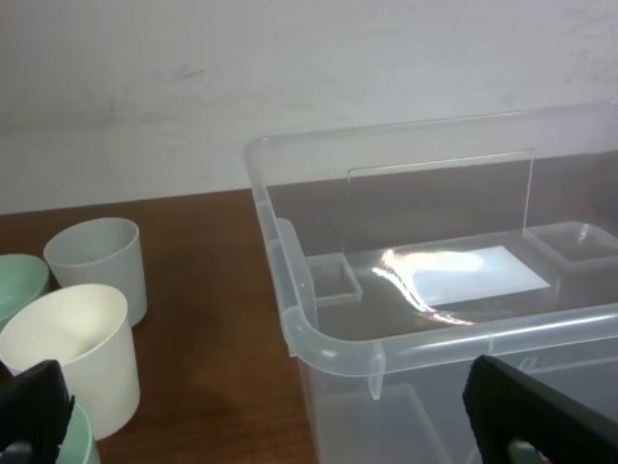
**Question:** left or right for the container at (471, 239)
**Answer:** right

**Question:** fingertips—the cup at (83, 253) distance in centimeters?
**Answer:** 31.8

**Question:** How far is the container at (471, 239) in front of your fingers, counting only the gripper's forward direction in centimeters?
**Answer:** 33.3

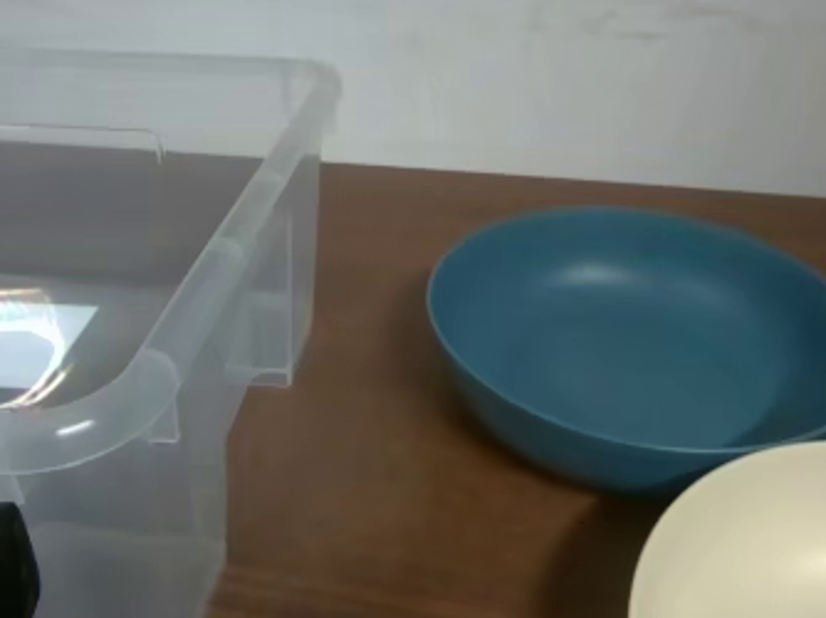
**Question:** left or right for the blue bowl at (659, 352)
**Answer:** right

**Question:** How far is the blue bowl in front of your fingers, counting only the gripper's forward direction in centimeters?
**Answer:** 28.6

